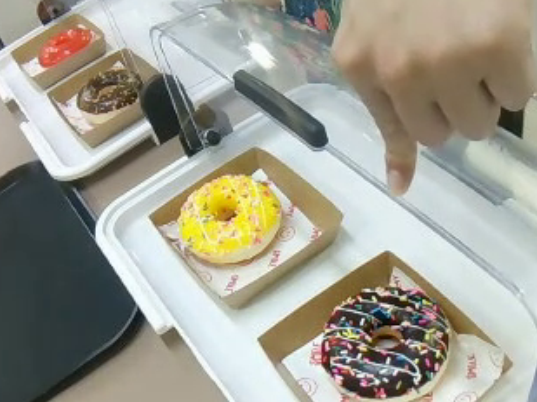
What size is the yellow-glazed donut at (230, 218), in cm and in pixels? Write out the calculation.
Physical size ~ 9.3 cm
Opposite edges: (179, 220), (280, 220)
Apparent size = 280 - 179 = 101 px
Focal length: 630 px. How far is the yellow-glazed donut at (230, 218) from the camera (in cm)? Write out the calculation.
Distance from the camera = focal length * physical size / apparent size = 630 * 9.3 / 101 = 58.0 cm
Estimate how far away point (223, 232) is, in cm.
54.5
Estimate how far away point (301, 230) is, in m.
0.561
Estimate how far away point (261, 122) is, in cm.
65.2
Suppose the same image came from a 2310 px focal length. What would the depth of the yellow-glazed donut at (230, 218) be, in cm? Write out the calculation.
Distance from the camera = focal length * physical size / apparent size = 2310 * 9.3 / 101 = 212.7 cm
